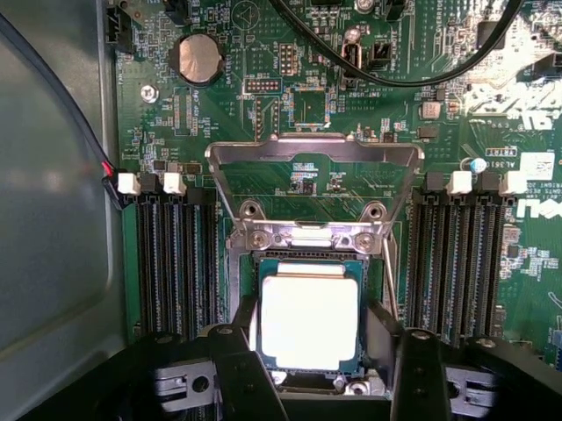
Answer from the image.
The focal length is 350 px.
Operator: Judging by depth only, is pixel 457,41 nearer to the viewer than pixel 378,407?
Robot: No.
Operator: Give the depth of pixel 552,143 relative to the camera. (in inches) Round it.
Robot: 6
Operator: What's the distance from my viewpoint to pixel 212,253 in inches? Round it.
Robot: 6
Operator: Give me the direct distance from pixel 552,143 to pixel 377,88. (in inches) Round it.
Robot: 3
Operator: How far off is pixel 377,88 from whoever took this picture in inches? Round it.
Robot: 6
